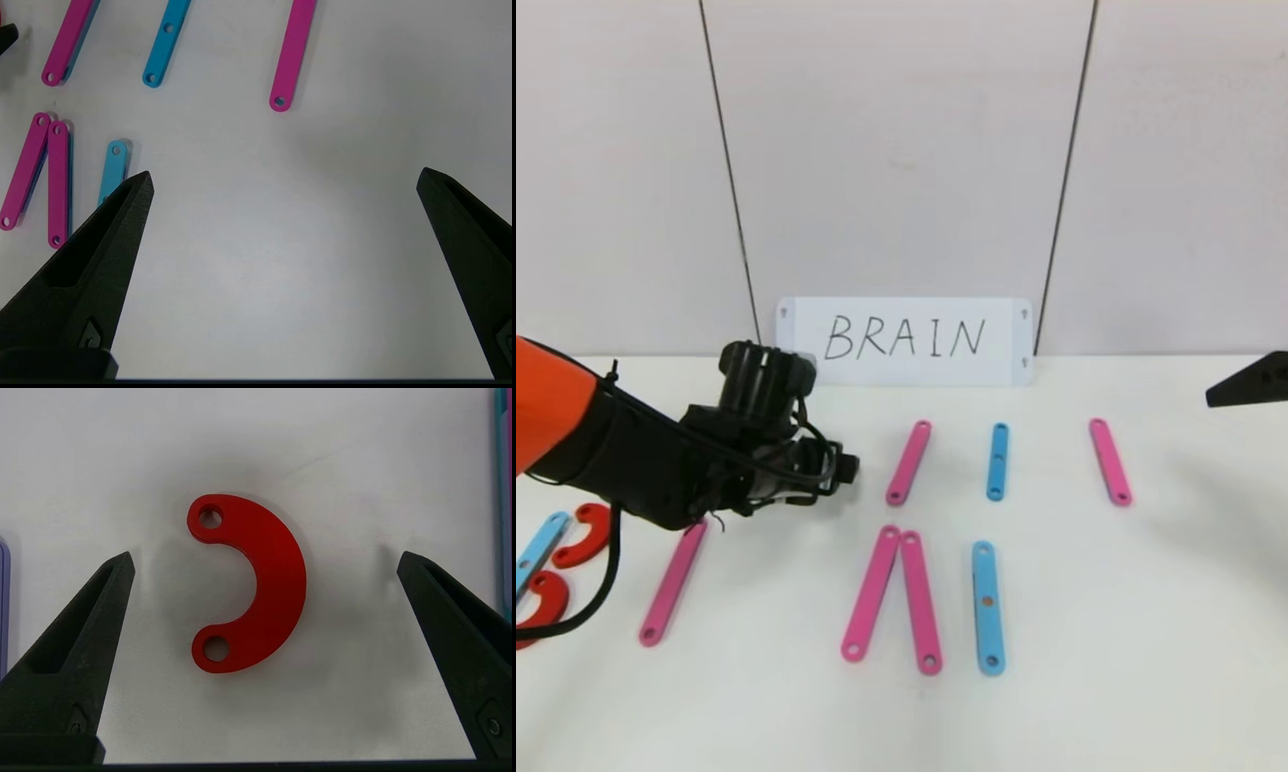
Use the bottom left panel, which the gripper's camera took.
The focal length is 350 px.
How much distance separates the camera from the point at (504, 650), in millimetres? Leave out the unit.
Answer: 83
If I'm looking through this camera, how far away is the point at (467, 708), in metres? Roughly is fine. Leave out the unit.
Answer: 0.09
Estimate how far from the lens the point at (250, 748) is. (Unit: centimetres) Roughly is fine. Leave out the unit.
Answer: 13
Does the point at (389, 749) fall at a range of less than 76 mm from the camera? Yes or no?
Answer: no
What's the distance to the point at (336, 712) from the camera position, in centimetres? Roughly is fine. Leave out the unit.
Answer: 13
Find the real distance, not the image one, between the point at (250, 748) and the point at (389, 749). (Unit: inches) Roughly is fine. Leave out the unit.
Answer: 2
